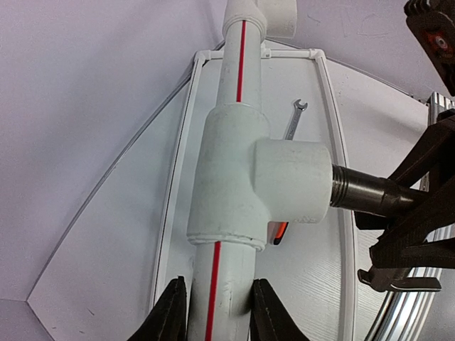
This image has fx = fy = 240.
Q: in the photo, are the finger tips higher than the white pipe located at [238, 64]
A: No.
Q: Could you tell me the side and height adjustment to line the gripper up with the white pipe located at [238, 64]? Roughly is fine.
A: Go 1 centimetre right and 9 centimetres up.
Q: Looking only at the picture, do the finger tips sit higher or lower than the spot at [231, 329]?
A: The finger tips are higher in the picture.
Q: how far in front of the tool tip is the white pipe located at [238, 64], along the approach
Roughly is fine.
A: 8 centimetres forward.
